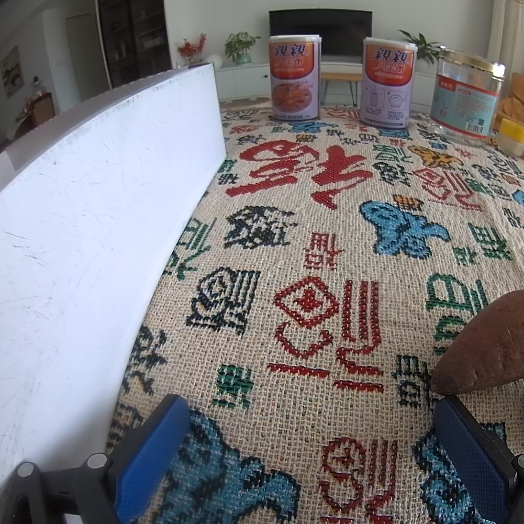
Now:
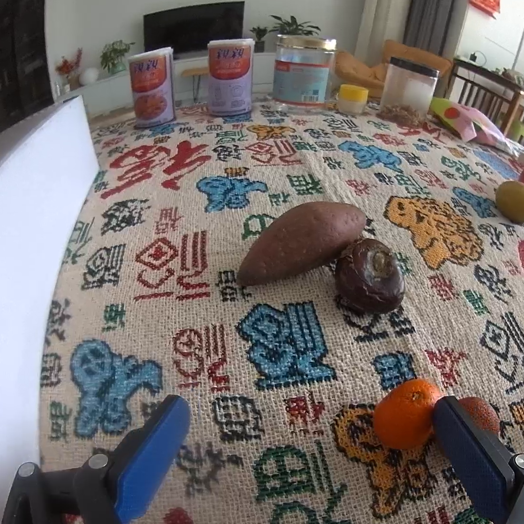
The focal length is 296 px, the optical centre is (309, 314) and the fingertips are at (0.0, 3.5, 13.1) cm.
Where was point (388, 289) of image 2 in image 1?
out of view
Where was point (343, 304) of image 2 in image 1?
out of view
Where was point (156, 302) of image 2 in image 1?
[303, 382]
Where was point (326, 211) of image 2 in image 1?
out of view
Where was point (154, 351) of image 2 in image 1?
[291, 461]
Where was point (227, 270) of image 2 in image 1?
[409, 355]
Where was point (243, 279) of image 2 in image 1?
[443, 388]
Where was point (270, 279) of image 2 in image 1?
[470, 390]
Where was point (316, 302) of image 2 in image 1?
[508, 424]
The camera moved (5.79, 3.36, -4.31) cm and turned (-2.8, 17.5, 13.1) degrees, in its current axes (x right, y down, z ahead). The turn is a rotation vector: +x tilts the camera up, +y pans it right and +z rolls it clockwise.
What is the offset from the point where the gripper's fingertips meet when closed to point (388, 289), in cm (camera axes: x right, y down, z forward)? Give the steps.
In image 1: out of view, so can't triangulate
Depth ~ 15.8 cm
Right of the camera = (x - centre x) * depth / focal length = (388 - 309) * 15.8 / 296 = 4.2 cm
Down from the camera = (y - centre y) * depth / focal length = (289 - 314) * 15.8 / 296 = -1.3 cm
Offset = (right, down, depth) - fingertips = (4.2, -1.3, 15.8) - (0.0, 3.5, 13.1) = (4.2, -4.8, 2.7) cm
Would closing now pinch that exact spot? no
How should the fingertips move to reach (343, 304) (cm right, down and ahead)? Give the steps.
In image 1: out of view, so can't triangulate
Depth ~ 17.4 cm
Right of the camera = (x - centre x) * depth / focal length = (343 - 309) * 17.4 / 296 = 2.0 cm
Down from the camera = (y - centre y) * depth / focal length = (304 - 314) * 17.4 / 296 = -0.6 cm
Offset = (right, down, depth) - fingertips = (2.0, -0.6, 17.4) - (0.0, 3.5, 13.1) = (2.0, -4.1, 4.3) cm
Would closing now pinch that exact spot? no
